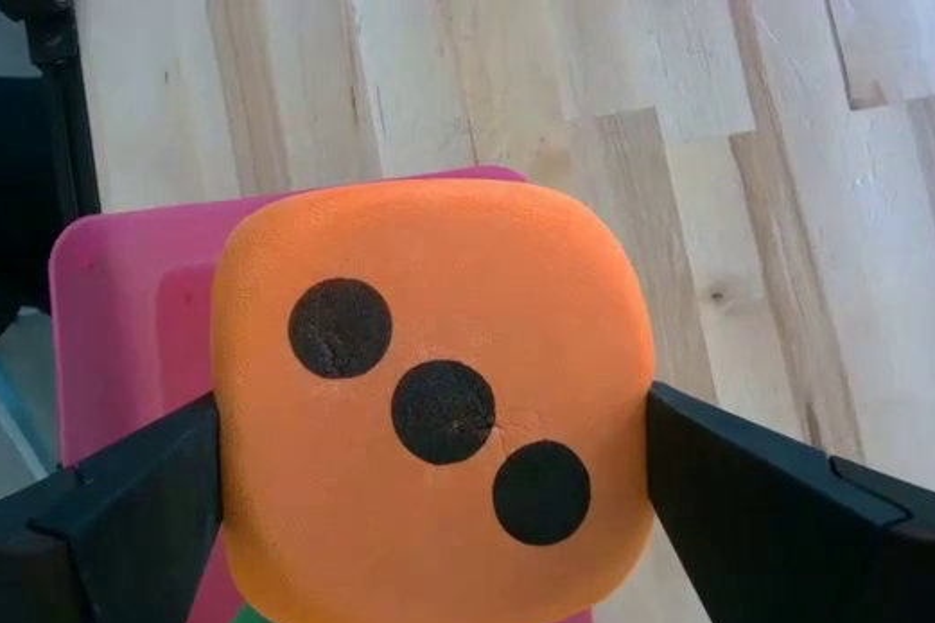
sideways offset of the orange die seen at (x=431, y=449) from fingertips (centimetres): 0.4 left
